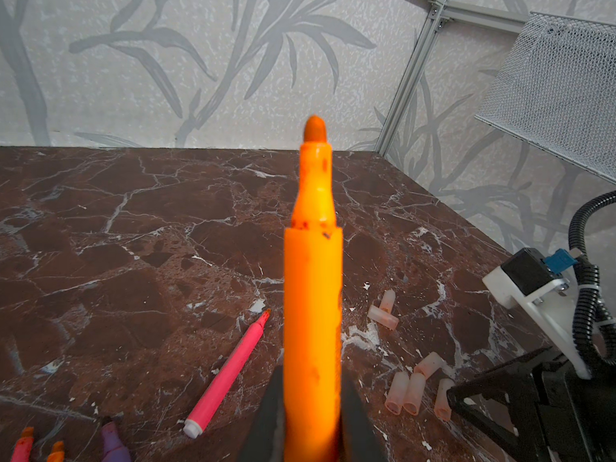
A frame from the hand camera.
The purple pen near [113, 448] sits 18.6 centimetres from the camera.
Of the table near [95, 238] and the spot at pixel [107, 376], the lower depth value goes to the spot at pixel [107, 376].
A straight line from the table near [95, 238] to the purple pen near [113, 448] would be 22.0 centimetres long.
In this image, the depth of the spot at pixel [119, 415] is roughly 20.9 centimetres.
